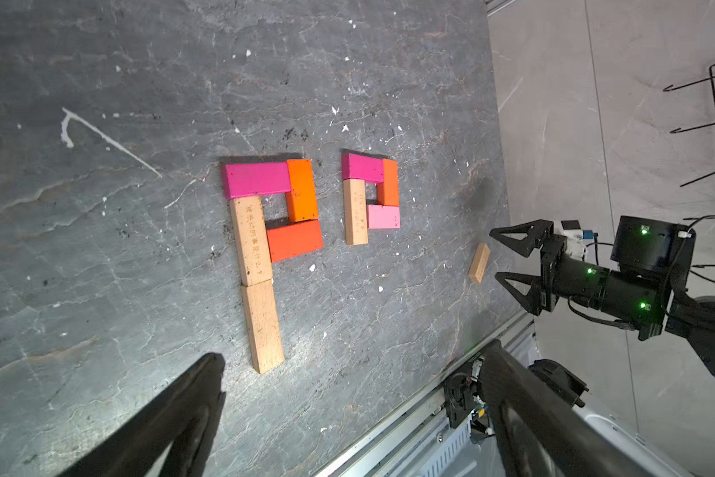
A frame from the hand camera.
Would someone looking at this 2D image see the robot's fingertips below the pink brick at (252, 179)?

Yes.

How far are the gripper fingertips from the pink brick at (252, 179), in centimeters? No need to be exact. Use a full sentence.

The Euclidean distance from the gripper fingertips to the pink brick at (252, 179) is 20 cm.

